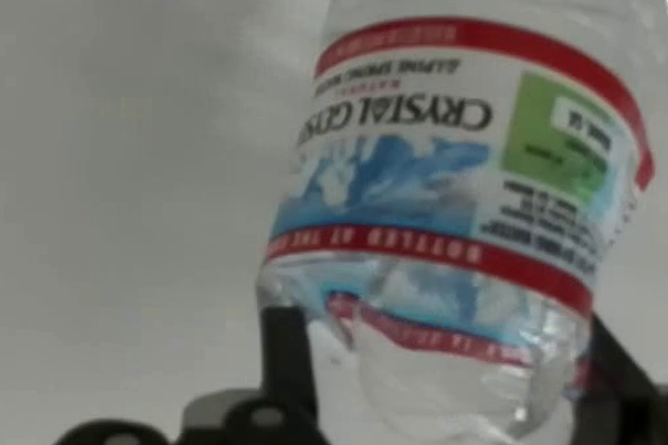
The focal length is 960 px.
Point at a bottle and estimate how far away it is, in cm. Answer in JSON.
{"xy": [471, 171], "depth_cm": 15.0}
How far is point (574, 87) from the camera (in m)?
0.153
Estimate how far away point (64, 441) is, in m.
0.120
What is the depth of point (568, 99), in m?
0.153
